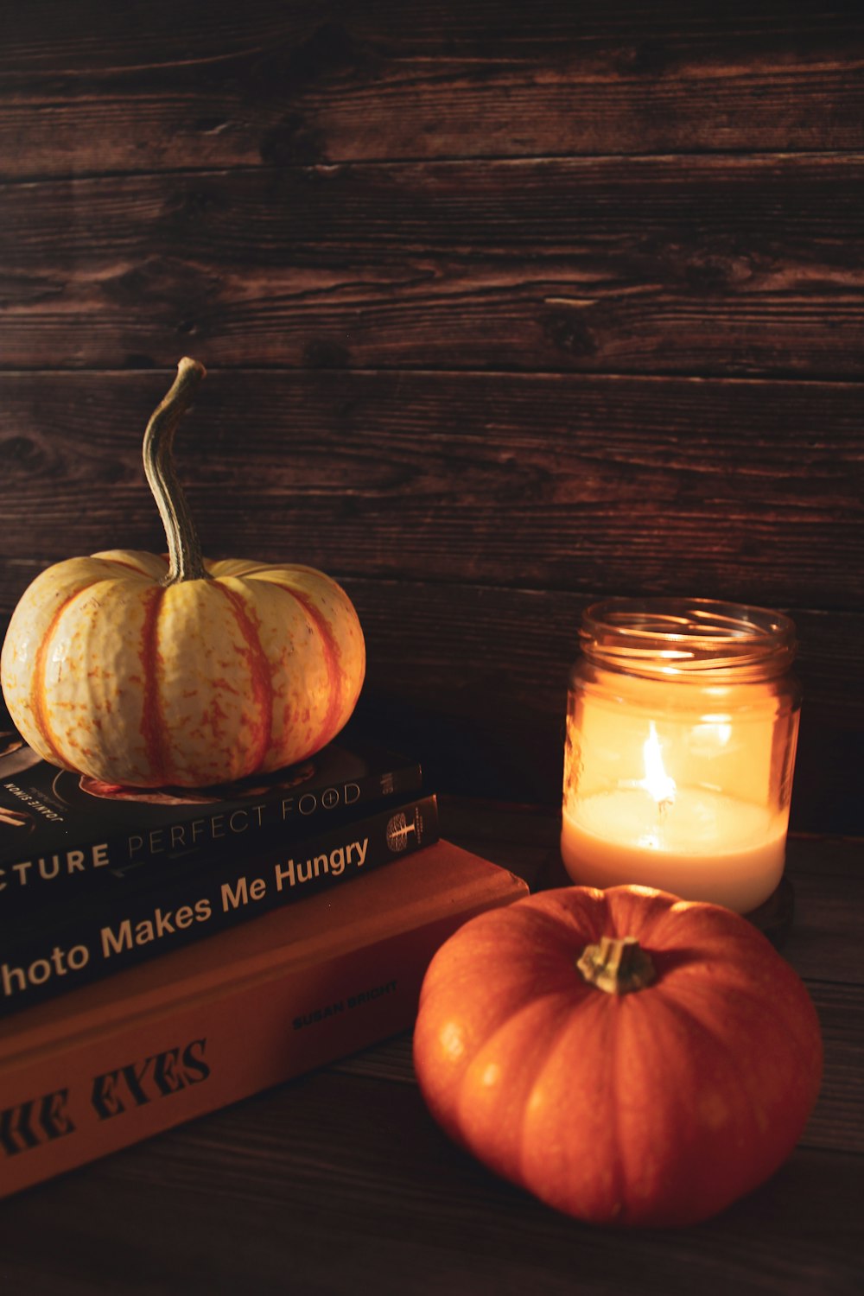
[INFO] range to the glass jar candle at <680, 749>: 0.479 m
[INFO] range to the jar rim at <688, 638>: 0.473 m
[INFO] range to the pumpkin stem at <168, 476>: 0.463 m
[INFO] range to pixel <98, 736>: 0.429 m
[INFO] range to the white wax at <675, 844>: 0.460 m
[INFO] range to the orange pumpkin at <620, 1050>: 0.346 m
